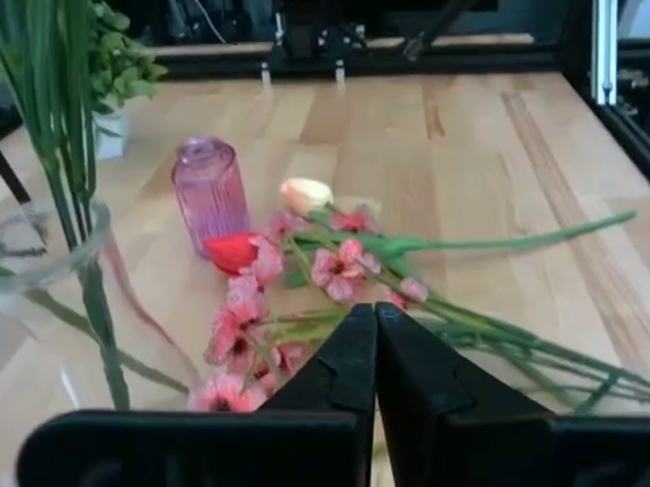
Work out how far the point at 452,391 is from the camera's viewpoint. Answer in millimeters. ~63 millimeters
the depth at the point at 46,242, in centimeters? ~15.6 centimeters
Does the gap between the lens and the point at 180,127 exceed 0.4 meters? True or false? true
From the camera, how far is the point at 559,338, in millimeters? ~270 millimeters
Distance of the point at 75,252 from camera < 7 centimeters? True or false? false
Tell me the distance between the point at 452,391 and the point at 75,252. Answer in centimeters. ~12.3 centimeters
